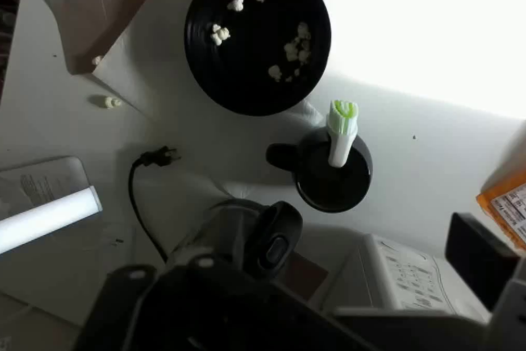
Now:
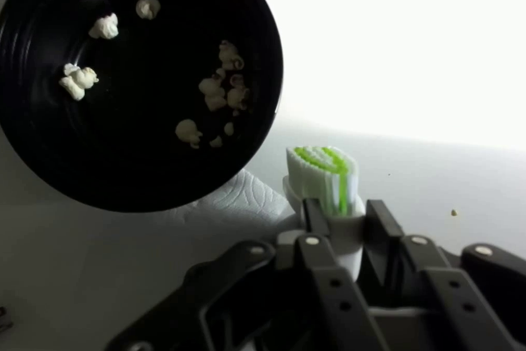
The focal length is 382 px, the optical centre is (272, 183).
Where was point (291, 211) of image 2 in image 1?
[324, 124]
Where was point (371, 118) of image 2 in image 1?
[379, 76]
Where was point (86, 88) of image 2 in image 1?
[223, 39]
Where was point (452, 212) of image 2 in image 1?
[413, 137]
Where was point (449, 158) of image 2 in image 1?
[419, 105]
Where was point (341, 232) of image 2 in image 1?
[336, 141]
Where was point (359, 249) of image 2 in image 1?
[342, 149]
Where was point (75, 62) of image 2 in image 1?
[218, 23]
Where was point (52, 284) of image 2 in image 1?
[198, 142]
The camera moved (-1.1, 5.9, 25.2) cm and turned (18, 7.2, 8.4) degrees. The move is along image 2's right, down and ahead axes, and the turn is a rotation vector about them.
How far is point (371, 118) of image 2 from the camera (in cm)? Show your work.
In image 1: (379, 76)
Lens distortion: small
With the camera's turn undone = (379, 76) rotated by (-18, -7.2, -8.4) degrees = (318, 189)
Disparity in y = 189 - 118 = 71 px
Pixels from centre = 189 - 183 = 6 px
Depth = (focal length · move down - pixels from centre · move ahead) / disparity = (382 · 5.9 - 6 · 25.2) / 71 = (2253.8 - 151.2) / 71 = 2102.6 / 71 = 29.6 cm
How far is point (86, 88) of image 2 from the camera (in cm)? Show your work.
In image 1: (223, 39)
Lens distortion: small
With the camera's turn undone = (223, 39) rotated by (-18, -7.2, -8.4) degrees = (166, 175)
Disparity in y = 175 - 88 = 87 px
Pixels from centre = 175 - 183 = -8 px
Depth = (focal length · move down - pixels from centre · move ahead) / disparity = (382 · 5.9 - (-8) · 25.2) / 87 = (2253.8 - (-201.6)) / 87 = 2455.4 / 87 = 28.2 cm
